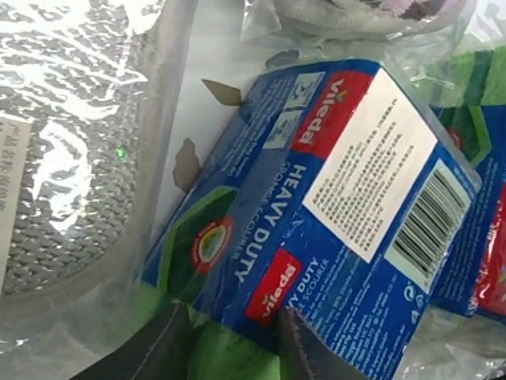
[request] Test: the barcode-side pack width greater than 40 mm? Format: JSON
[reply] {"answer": true}
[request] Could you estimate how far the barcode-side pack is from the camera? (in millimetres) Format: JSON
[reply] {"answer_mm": 149}
